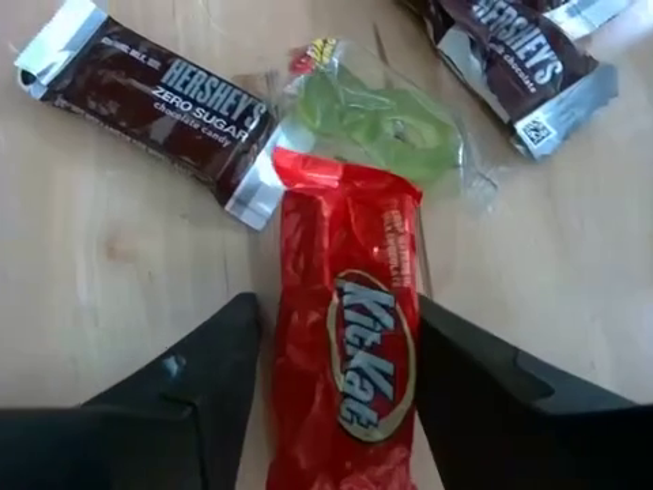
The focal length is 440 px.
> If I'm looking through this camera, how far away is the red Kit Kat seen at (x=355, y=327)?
About 0.088 m.
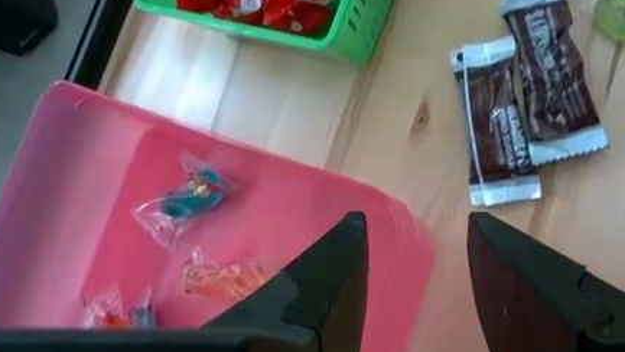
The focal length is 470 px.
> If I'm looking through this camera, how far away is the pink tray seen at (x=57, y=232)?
About 0.337 m.
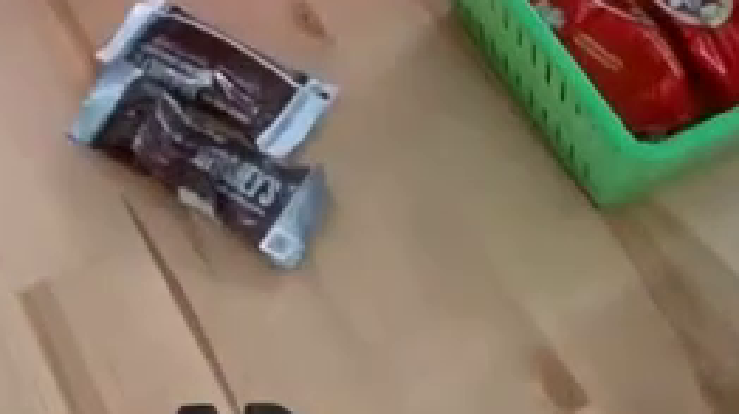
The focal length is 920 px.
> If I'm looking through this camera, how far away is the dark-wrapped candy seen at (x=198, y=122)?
About 0.290 m.
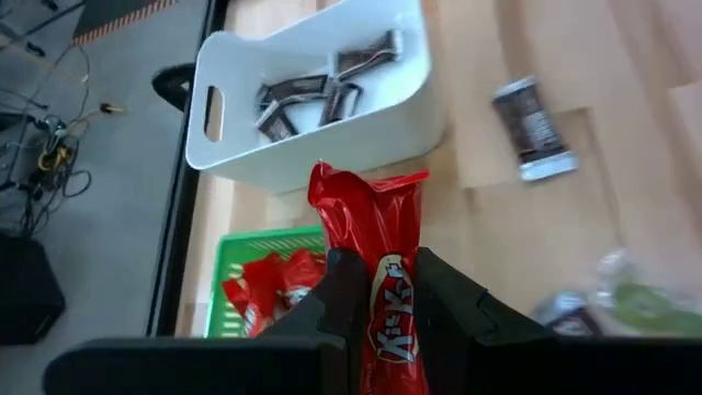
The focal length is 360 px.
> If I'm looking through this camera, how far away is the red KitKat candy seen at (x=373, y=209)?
About 0.099 m.
